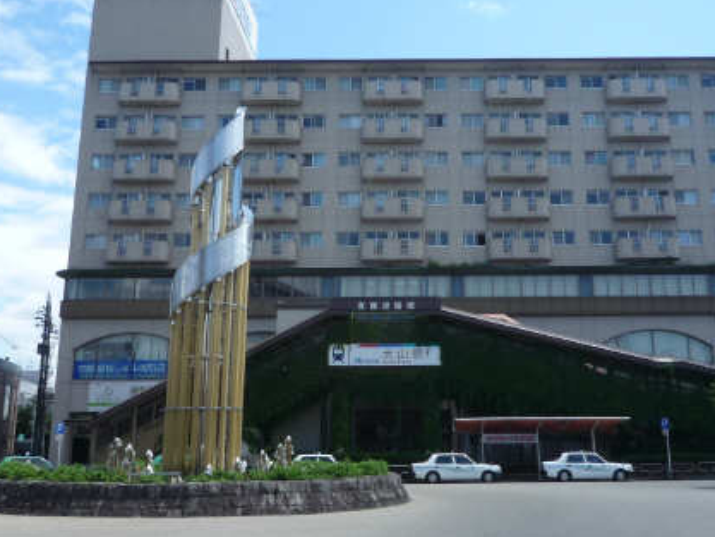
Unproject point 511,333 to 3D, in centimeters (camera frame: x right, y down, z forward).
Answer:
(807, 341, 4086)

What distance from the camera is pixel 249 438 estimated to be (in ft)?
134

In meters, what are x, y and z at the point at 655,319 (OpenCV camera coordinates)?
(18.98, 3.29, 49.12)

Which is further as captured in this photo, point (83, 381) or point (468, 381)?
point (83, 381)

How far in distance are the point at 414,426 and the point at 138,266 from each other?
76.2 feet

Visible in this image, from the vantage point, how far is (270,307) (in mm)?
51848

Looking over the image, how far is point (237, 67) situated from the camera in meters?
57.6

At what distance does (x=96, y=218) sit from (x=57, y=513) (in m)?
41.1

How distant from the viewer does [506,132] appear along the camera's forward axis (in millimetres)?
55010

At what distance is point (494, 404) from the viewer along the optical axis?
40.3m

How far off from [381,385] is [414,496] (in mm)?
15702

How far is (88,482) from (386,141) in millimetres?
41343

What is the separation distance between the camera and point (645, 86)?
181ft

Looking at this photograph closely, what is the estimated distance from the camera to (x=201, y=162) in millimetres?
21712

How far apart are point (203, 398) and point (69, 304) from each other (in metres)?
35.8

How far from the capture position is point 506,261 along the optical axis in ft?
173

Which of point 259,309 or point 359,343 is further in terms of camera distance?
point 259,309

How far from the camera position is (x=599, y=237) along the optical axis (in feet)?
174

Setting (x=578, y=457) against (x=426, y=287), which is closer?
(x=578, y=457)

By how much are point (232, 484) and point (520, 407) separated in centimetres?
2521

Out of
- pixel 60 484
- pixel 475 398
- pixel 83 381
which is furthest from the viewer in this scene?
pixel 83 381

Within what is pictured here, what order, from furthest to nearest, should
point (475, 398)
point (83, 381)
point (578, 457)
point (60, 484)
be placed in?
point (83, 381), point (475, 398), point (578, 457), point (60, 484)

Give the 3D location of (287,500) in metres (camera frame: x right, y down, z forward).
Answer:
(-1.55, 5.16, 17.87)
